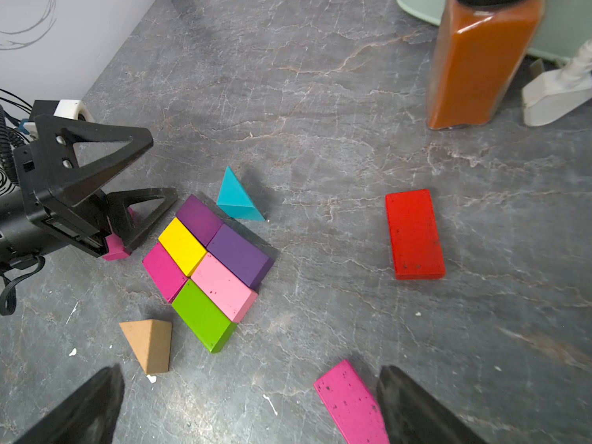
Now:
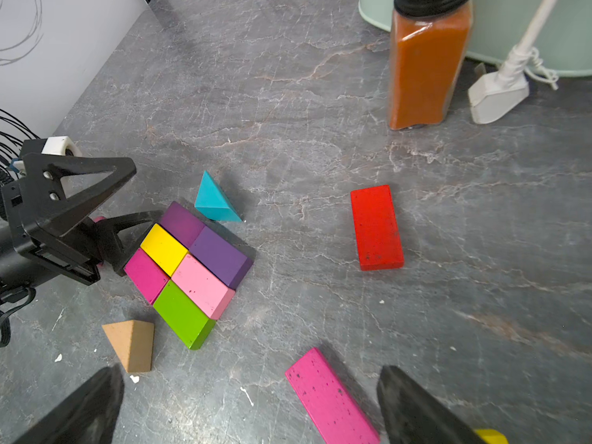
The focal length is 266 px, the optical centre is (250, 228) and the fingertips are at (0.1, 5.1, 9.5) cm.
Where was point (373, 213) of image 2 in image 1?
[411, 219]
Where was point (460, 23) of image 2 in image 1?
[529, 14]
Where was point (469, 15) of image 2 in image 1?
[540, 5]
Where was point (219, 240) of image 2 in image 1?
[239, 239]
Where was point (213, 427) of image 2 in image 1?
[234, 434]
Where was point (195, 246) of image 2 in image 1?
[213, 244]
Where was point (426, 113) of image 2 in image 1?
[472, 112]
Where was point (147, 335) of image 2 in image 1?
[164, 334]
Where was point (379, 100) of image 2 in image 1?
[416, 97]
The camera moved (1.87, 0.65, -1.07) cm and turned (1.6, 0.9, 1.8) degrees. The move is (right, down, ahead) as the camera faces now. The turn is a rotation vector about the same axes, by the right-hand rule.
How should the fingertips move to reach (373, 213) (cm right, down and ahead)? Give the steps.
In image 1: (411, 219)
Lens distortion: small
Corrected for the turn = (411, 219) rotated by (-1.6, -0.9, -1.8) degrees = (405, 222)
Shift in x = 405 - 373 = 32 px
Pixels from centre = 405 - 250 = 155 px
Depth = (focal length × move right - pixels from centre × move ahead) / shift = (266 × 1.87 - 155 × (-1.07)) / 32 = (497.42 - (-165.85)) / 32 = 663.27 / 32 = 20.7 cm
Right of the camera = (x - centre x) × depth / focal length = (373 - 250) × 20.7 / 266 = 9.6 cm
Down from the camera = (y - centre y) × depth / focal length = (213 - 228) × 20.7 / 266 = -1.2 cm
Offset = (right, down, depth) - fingertips = (9.6, -1.2, 20.7) - (0.1, 5.1, 9.5) = (9.5, -6.3, 11.2) cm
Between the fingers? no
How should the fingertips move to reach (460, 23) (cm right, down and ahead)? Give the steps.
In image 1: (529, 14)
Lens distortion: small
Corrected for the turn = (529, 14) rotated by (-1.6, -0.9, -1.8) degrees = (508, 21)
Shift in x = 508 - 460 = 48 px
Pixels from centre = 508 - 250 = 258 px
Depth = (focal length × move right - pixels from centre × move ahead) / shift = (266 × 1.87 - 258 × (-1.07)) / 48 = (497.42 - (-276.06)) / 48 = 773.48 / 48 = 16.1 cm
Right of the camera ≈ 12.8 cm
Down from the camera ≈ -11.6 cm
Offset = (right, down, depth) - fingertips = (12.8, -11.6, 16.1) - (0.1, 5.1, 9.5) = (12.7, -16.7, 6.6) cm
Between the fingers? no
